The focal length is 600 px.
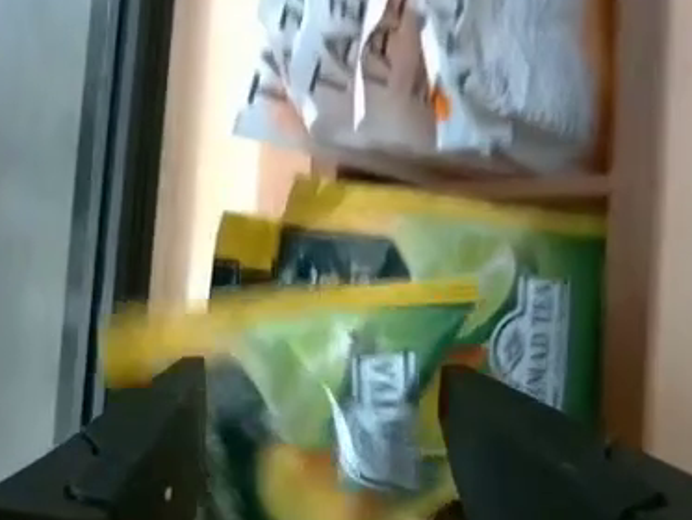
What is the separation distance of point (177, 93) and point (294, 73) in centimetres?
13.7

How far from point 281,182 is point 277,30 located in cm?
8.8

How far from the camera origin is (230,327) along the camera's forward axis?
0.125 m

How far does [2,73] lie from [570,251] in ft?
8.021

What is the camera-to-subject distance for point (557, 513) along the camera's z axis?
0.238 ft

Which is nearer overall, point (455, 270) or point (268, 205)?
point (455, 270)

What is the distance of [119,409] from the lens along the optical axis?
7.9 cm

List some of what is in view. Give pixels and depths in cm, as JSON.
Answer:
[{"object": "yellow-green tea sachet", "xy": [422, 370], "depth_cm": 13.2}]

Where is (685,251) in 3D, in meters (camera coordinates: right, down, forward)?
(0.089, -0.002, 0.170)

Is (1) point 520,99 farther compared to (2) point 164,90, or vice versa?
(2) point 164,90

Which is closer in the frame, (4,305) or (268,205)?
(268,205)

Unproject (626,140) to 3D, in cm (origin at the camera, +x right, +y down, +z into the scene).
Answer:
(7.8, -3.3, 18.0)

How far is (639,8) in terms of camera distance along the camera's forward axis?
0.181 metres

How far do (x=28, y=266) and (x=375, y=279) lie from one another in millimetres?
2087

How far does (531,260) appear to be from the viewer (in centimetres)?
15.0

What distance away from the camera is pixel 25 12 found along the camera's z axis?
2057 millimetres

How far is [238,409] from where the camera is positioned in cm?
12.4

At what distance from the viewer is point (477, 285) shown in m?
0.142
